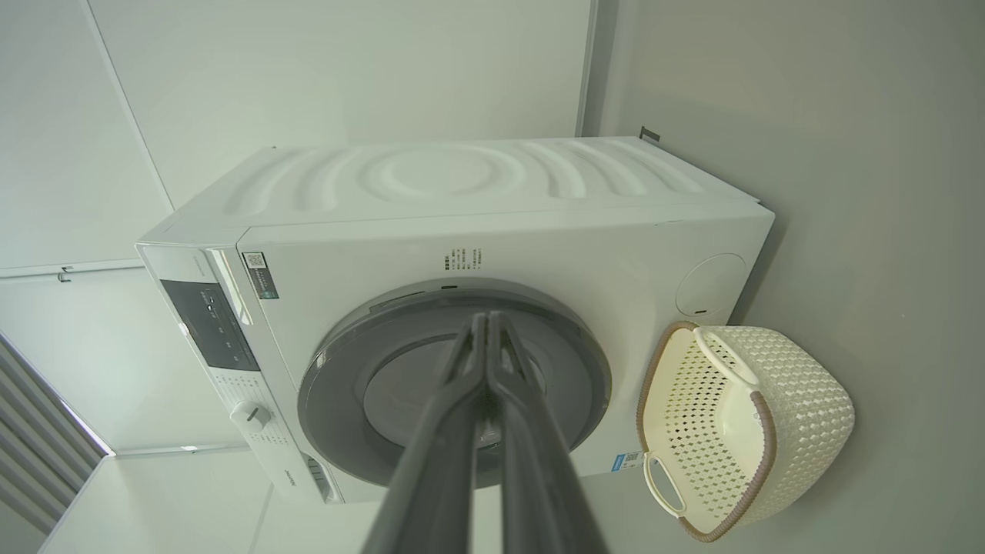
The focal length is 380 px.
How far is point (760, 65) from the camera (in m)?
0.524
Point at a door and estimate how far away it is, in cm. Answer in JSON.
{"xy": [338, 385], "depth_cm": 51.0}
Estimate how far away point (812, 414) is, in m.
0.398
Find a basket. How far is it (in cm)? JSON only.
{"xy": [809, 415], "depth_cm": 39.9}
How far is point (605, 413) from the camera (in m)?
0.665
